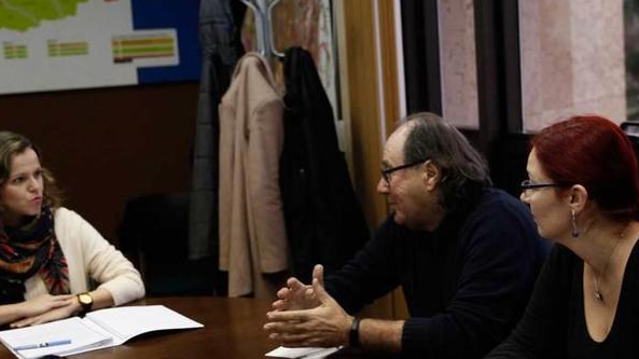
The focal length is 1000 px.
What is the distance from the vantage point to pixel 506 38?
3.75m

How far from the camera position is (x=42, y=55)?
4830 millimetres

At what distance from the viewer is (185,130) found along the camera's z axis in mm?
5201

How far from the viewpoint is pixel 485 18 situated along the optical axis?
3721 mm

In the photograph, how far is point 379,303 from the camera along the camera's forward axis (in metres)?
4.23

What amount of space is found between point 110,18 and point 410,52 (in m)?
1.68

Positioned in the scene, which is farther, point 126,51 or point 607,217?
point 126,51

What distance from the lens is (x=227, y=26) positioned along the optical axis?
14.4 feet

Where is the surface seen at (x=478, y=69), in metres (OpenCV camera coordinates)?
(0.60, -0.41, 3.75)

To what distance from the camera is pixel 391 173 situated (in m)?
2.48

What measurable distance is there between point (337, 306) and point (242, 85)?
1987mm

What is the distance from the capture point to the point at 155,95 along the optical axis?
16.7 ft

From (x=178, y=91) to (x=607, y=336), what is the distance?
3.62 metres

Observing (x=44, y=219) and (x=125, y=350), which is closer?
(x=125, y=350)

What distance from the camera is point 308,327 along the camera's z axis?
2.22 m

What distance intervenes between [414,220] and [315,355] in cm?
45

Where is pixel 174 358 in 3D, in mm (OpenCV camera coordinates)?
(-334, 412, 2313)

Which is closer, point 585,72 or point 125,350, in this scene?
point 125,350

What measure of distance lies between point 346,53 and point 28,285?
180 cm

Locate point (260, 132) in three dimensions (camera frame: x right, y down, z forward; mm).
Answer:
(-237, -190, 4036)

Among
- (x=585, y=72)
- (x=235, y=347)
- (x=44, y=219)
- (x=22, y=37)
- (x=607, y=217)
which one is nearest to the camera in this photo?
(x=607, y=217)

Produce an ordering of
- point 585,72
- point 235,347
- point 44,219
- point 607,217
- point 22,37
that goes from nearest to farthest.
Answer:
1. point 607,217
2. point 235,347
3. point 44,219
4. point 585,72
5. point 22,37

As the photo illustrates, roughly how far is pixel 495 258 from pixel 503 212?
0.13 metres
